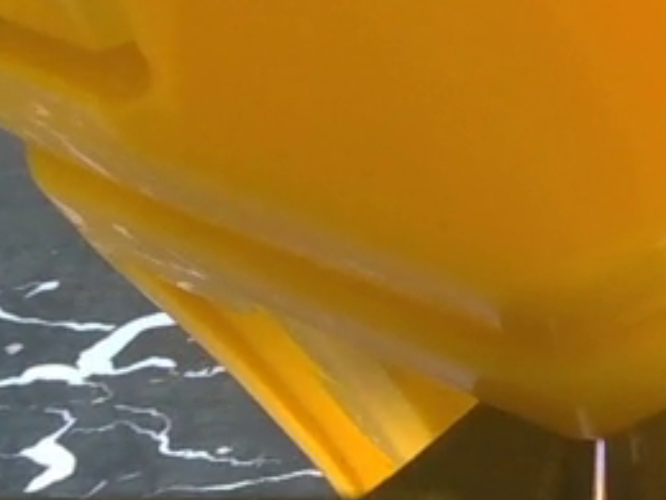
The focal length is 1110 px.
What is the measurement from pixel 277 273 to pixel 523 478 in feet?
0.097

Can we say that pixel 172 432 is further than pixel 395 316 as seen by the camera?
Yes

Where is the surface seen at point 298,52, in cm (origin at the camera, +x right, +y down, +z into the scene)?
(-0.3, -1.7, 10.0)

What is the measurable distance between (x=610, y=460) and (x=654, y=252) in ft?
0.056

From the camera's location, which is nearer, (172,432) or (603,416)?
(603,416)

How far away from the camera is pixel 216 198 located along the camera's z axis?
98 millimetres

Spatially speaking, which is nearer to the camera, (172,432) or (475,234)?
(475,234)

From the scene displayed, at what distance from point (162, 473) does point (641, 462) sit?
0.164 m

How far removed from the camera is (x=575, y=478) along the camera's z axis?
82 millimetres

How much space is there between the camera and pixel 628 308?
0.277 feet

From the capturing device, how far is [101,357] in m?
0.201

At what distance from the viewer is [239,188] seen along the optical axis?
0.096m

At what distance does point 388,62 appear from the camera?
0.096 metres

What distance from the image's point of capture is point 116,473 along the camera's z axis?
0.229m

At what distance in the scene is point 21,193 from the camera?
6.66 inches

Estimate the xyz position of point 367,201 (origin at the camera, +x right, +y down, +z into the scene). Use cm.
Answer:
(0.3, -0.4, 9.1)

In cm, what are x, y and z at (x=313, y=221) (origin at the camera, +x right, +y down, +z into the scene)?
(-0.1, -0.2, 9.3)

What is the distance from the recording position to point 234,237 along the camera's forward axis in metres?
0.101
